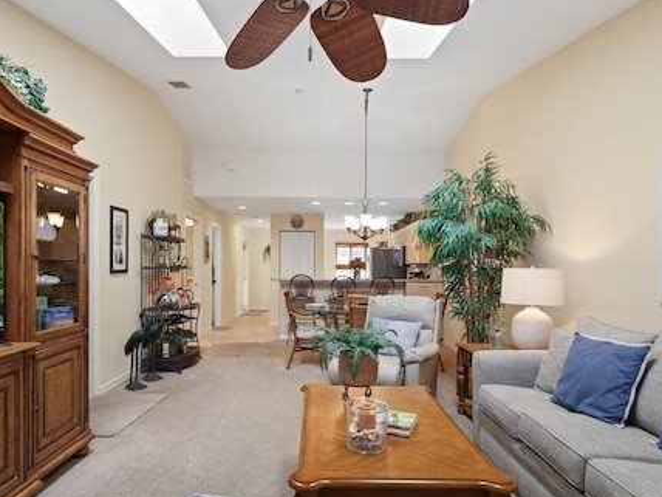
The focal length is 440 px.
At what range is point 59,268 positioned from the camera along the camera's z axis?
8.40 feet

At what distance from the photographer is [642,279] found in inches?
110

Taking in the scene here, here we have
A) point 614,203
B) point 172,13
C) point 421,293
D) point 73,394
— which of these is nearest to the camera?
point 73,394

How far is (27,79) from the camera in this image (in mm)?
2388

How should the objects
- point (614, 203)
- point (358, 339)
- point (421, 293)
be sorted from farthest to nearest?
point (421, 293) → point (614, 203) → point (358, 339)

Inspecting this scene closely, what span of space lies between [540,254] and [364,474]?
3.11 m

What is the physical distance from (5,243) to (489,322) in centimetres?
367

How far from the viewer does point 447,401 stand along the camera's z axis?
3847 millimetres

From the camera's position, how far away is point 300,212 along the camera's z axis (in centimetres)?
878

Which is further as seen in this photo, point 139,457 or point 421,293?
point 421,293

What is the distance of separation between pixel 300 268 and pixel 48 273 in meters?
6.59

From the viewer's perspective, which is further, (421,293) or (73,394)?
(421,293)

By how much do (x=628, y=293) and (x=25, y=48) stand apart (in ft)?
14.7

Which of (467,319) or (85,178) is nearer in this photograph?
(85,178)

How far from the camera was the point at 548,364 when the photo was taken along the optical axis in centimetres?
266

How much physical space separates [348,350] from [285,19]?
4.92 ft

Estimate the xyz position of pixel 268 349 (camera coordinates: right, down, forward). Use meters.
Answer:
(-0.91, 1.47, 6.23)

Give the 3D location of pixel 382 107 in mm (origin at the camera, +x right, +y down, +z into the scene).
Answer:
(614, -1675, 5414)

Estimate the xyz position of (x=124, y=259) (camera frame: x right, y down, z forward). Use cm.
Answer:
(-212, 12, 444)

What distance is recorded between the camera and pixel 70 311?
8.63 feet

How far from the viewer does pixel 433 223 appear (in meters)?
3.98

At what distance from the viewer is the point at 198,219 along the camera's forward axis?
6.93m

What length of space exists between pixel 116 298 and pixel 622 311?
4295 millimetres
